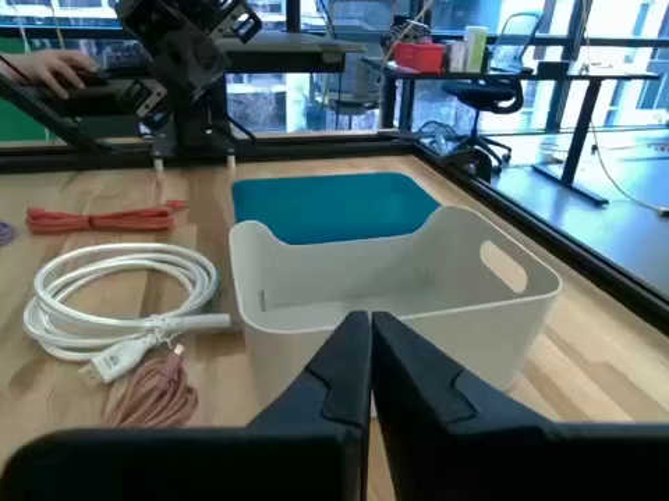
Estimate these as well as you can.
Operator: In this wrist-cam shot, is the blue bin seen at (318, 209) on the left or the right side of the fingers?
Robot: left
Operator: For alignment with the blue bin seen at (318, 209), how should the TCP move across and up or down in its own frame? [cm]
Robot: 2.6 left and 7.1 down
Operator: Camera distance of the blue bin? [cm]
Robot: 47.9
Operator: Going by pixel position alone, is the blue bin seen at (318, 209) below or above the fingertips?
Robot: above
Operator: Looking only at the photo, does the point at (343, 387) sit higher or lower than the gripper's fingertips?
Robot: lower
